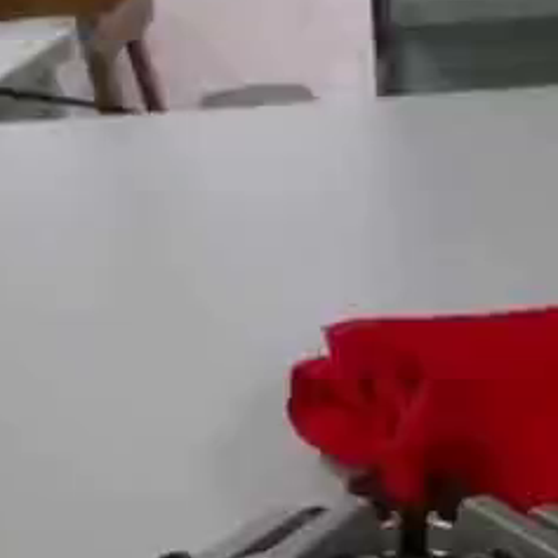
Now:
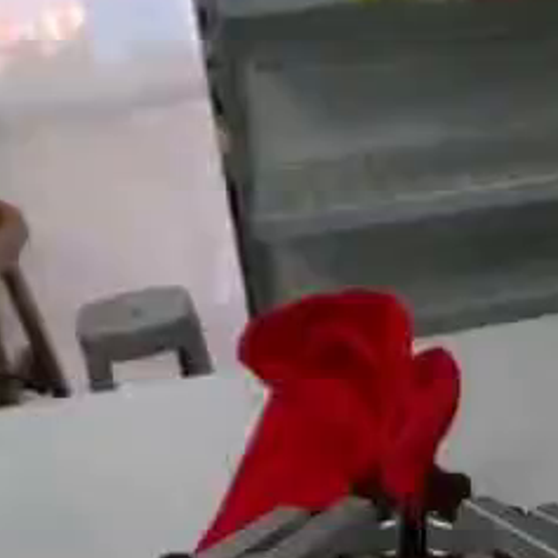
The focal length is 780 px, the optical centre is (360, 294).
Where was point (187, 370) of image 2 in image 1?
hidden
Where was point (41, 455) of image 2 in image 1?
[174, 151]
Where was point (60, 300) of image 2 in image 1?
[180, 91]
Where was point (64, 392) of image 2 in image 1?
hidden
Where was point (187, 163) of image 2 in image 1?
out of view
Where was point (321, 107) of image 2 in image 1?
out of view
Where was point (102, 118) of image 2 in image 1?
out of view
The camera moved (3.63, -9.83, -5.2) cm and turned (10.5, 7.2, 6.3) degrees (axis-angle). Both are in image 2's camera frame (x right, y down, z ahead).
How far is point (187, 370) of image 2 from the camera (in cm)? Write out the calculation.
Match in image 1: hidden, so can't triangulate
Depth by eye ≈ 166.6 cm
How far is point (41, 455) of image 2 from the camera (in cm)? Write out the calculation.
Match in image 1: (174, 151)
Lens distortion: small
With the camera's turn undone = (174, 151) rotated by (-10.5, -7.2, -6.3) degrees = (63, 320)
Disparity in y = 320 - 455 = -135 px
Pixels from centre = 320 - 294 = 26 px
Depth = (focal length * move down - pixels from centre * move ahead) / disparity = (780 * (-9.83) - 26 * (-5.2)) / (-135) = (-7667.4 - (-135.2)) / (-135) = -7532.2 / (-135) = 55.8 cm
